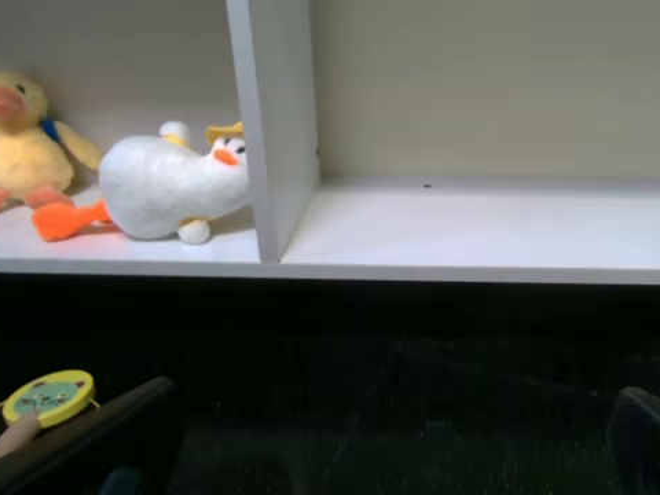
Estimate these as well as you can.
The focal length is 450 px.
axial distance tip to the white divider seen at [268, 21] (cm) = 25.8
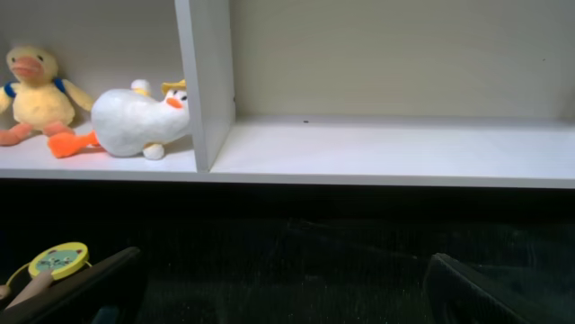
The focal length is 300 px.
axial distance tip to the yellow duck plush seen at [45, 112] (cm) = 28.6
